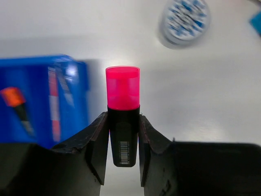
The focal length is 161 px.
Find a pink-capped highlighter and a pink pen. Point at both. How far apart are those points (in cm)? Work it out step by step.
Pink-capped highlighter: pixel (122, 88), depth ≈ 11.9 cm
Pink pen: pixel (52, 102), depth ≈ 31.2 cm
Gap across the image ≈ 14.7 cm
Depth gap = 31.2 - 11.9 = 19.3 cm
Straight-line distance = √(gap across the image² + depth gap²) = √(14.7² + 19.3²) = 24.3 cm
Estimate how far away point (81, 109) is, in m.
0.25
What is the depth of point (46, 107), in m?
0.30
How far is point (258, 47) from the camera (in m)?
0.29
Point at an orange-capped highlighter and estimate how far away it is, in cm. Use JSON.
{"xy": [16, 104], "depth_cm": 28.5}
